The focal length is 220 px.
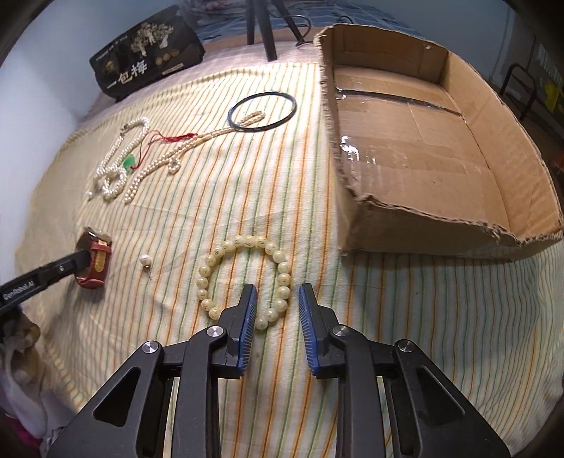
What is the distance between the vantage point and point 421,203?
0.121 meters

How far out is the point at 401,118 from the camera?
0.155 m

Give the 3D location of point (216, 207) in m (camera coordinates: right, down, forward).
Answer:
(-0.044, -0.019, 0.151)

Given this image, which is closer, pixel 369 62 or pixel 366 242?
pixel 366 242

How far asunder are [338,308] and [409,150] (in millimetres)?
131

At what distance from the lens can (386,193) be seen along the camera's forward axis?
5.03 inches

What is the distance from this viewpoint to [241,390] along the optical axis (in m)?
0.103

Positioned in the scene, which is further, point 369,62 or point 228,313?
point 369,62

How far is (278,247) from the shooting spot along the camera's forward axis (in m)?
0.132

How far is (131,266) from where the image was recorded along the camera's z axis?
0.479ft

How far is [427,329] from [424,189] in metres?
0.093

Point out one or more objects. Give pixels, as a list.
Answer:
- cardboard box (529,197)
- cream bead bracelet (243,278)

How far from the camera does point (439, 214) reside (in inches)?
4.54

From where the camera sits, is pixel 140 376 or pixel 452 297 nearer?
pixel 140 376

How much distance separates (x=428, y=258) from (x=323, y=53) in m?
0.177

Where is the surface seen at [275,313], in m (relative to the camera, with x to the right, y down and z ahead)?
(-0.001, 0.045, 0.117)

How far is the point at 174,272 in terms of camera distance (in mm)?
139

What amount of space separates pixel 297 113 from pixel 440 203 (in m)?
0.145
